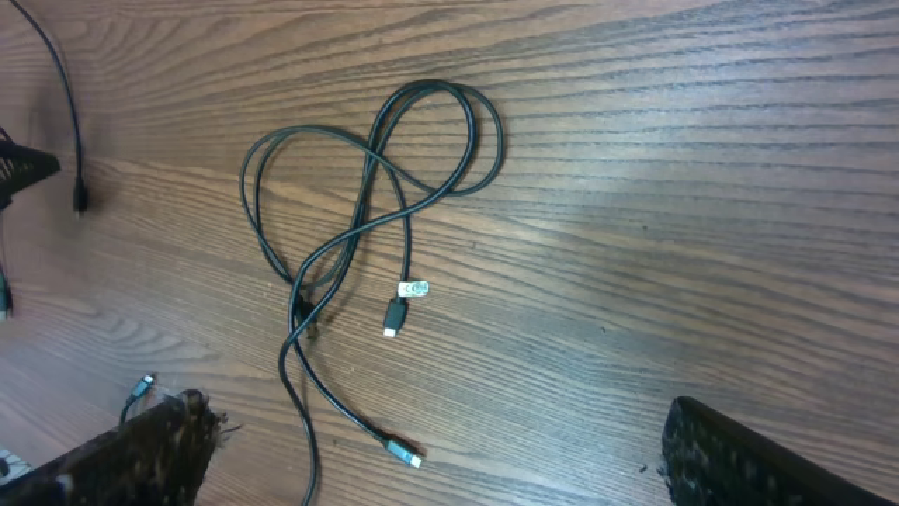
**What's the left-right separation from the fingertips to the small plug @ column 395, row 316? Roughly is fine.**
From here, 4 centimetres left.

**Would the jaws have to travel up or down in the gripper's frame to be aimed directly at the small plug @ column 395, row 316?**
Move the gripper down.

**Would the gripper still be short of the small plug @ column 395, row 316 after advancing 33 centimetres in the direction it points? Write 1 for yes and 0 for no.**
0

